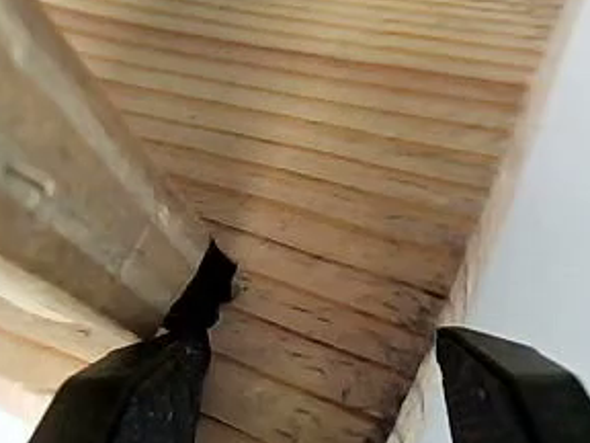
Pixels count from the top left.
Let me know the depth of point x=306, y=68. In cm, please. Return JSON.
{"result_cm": 14.3}
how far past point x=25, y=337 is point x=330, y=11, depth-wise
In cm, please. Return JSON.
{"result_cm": 4.3}
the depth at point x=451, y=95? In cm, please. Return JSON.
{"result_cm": 13.4}
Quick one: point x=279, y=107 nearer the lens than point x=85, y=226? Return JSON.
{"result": false}
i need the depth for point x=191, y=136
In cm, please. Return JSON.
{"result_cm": 13.5}
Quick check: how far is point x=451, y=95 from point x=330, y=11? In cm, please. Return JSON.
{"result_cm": 4.0}
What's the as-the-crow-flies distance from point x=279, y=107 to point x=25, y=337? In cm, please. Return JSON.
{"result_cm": 6.9}
